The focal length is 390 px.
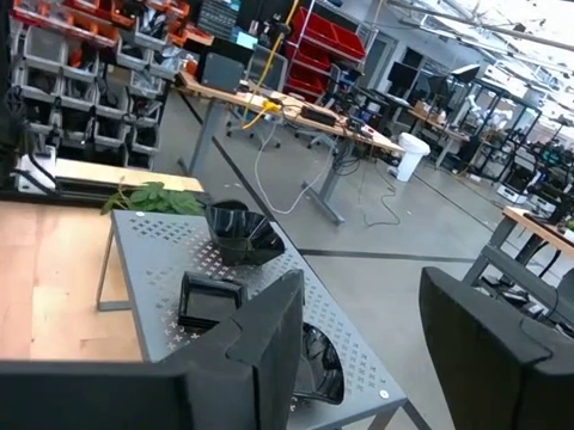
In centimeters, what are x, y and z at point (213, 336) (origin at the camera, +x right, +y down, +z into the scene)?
(-1.3, 2.1, 6.8)

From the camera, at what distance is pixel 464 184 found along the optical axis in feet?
18.187

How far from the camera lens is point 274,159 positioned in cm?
389.7

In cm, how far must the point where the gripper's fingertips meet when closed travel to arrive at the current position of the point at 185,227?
41.9

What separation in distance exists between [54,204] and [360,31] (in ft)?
16.969

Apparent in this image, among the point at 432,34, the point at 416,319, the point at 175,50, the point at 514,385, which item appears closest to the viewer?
the point at 514,385

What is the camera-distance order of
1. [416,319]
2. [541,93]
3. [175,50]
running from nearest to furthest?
[175,50], [416,319], [541,93]

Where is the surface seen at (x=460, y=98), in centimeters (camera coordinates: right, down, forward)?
(234.9, -157.5, 503.0)

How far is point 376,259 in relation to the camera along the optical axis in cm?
284.6

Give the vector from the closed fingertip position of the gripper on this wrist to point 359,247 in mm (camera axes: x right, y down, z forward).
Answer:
(526, 228, 2765)

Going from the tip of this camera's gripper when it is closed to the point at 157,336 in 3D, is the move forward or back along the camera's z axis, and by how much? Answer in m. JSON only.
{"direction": "forward", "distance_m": 0.232}

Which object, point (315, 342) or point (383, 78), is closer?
point (315, 342)

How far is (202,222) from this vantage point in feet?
1.723

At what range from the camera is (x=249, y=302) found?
0.272 feet

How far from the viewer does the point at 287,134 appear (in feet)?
16.054

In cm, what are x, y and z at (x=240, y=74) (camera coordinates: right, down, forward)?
(-26.4, -82.1, 229.5)

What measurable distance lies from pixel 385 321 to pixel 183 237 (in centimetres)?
195.7

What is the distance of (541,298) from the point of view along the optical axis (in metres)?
2.196

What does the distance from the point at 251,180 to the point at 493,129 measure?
3.635 m

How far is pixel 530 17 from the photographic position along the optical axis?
176.91 inches

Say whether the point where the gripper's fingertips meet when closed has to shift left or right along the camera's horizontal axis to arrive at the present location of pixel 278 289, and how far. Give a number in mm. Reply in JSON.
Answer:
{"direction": "left", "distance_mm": 22}

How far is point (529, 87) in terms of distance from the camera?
4.644 m

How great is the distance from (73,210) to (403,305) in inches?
84.76

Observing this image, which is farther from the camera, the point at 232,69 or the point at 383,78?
the point at 383,78

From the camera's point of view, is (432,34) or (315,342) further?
(432,34)

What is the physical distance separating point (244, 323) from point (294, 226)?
2746 millimetres

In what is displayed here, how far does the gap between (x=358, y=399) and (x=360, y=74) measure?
5.070 metres
